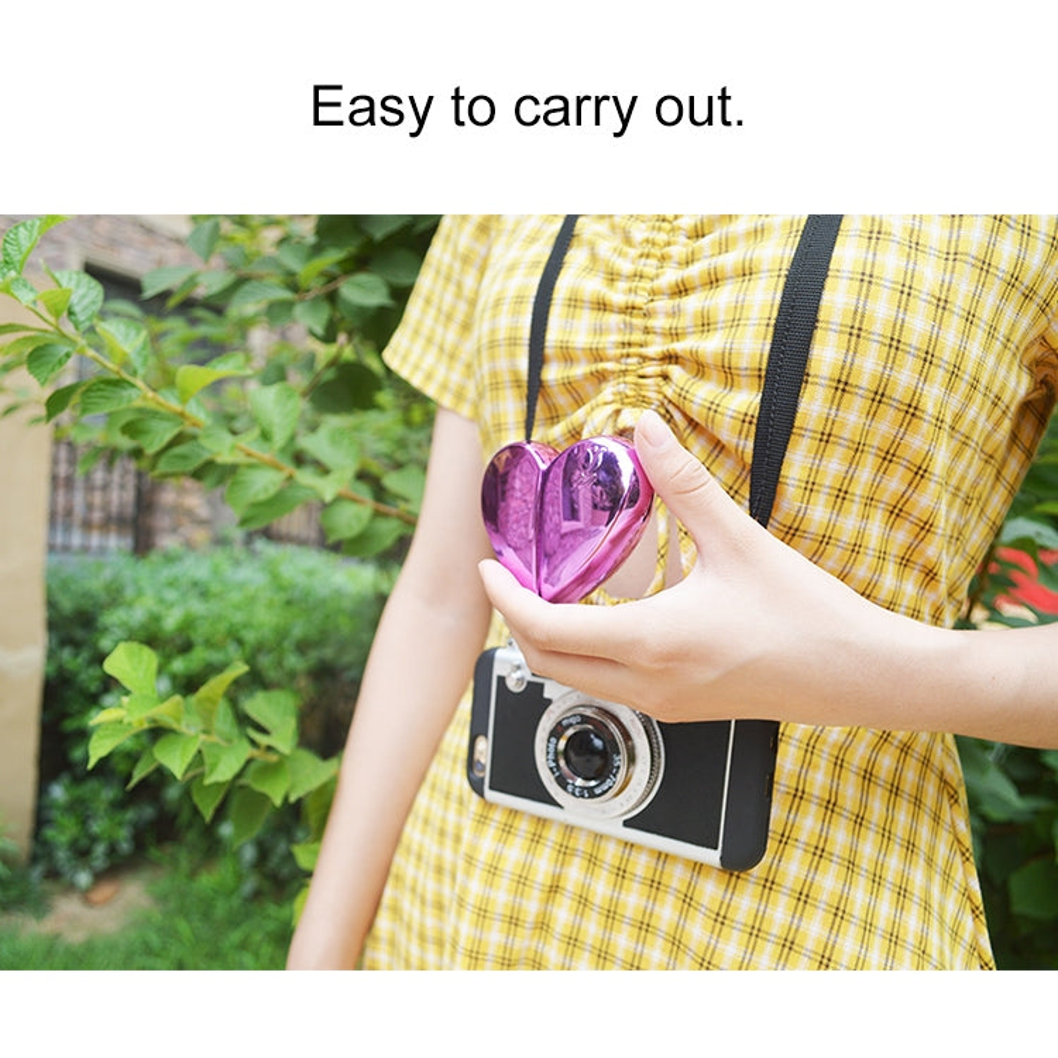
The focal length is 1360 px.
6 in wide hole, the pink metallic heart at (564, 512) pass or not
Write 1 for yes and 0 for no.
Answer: 1
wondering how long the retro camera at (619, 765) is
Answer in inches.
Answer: 5.3 in
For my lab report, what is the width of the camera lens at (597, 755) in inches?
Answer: 2.3 in
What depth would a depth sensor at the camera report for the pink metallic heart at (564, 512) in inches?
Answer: 22.4 in
